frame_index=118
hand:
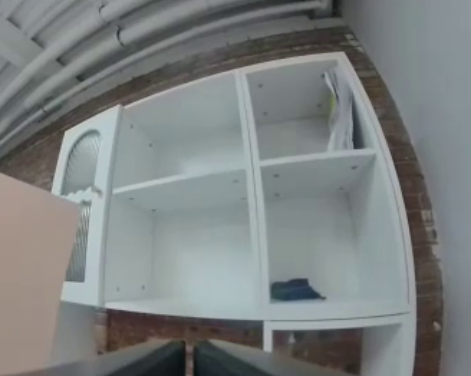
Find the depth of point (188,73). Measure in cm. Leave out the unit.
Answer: 115.2
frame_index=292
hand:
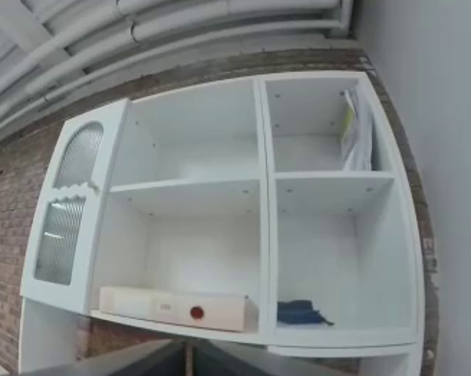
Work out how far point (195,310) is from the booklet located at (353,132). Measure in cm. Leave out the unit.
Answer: 54.2
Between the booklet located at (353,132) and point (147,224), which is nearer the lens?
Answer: booklet located at (353,132)
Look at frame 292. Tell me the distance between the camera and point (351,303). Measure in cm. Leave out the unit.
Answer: 53.3
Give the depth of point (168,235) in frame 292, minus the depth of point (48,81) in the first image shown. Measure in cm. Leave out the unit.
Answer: -39.9
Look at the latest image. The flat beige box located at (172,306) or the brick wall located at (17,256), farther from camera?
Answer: brick wall
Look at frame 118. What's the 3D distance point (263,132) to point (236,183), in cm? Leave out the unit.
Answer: 32.8
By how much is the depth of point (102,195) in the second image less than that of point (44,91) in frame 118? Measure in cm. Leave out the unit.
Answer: 60.4
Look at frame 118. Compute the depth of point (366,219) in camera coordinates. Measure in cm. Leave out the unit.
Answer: 52.4
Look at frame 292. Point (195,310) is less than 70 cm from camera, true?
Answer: yep
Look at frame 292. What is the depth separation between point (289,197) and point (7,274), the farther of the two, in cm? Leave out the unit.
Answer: 22.5
